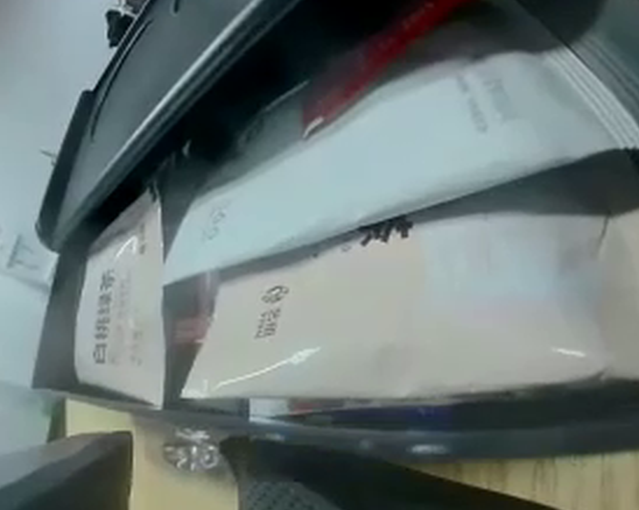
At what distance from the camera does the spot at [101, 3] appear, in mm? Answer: approximately 3131 mm
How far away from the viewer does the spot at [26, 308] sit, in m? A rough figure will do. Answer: approximately 2.39 m
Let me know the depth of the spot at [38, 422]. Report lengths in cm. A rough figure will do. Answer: approximately 221 cm
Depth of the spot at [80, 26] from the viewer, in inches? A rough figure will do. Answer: approximately 115 in
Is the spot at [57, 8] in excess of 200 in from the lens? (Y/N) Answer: N
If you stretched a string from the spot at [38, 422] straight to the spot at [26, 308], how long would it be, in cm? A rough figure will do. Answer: approximately 108 cm
